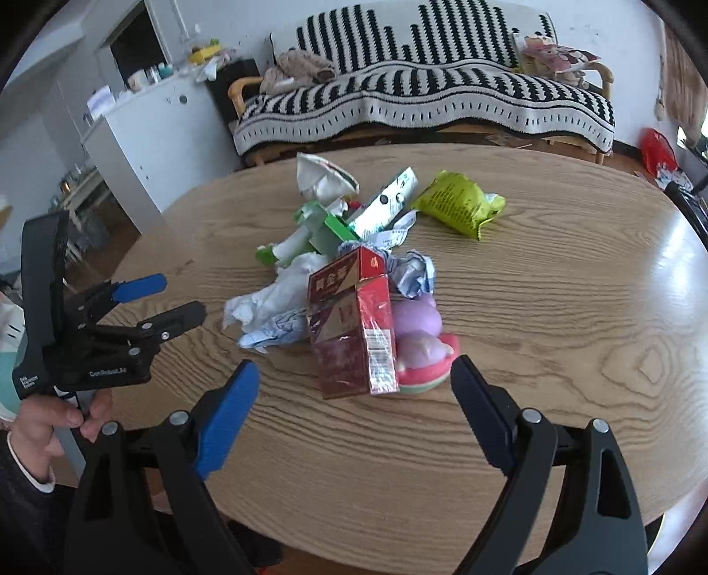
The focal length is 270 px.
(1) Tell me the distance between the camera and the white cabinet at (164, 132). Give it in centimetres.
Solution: 98.1
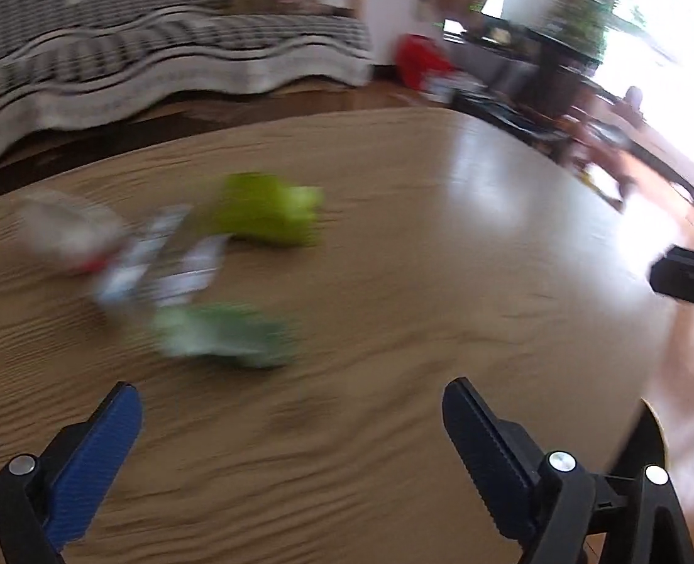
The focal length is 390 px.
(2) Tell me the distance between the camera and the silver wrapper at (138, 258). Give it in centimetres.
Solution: 24.2
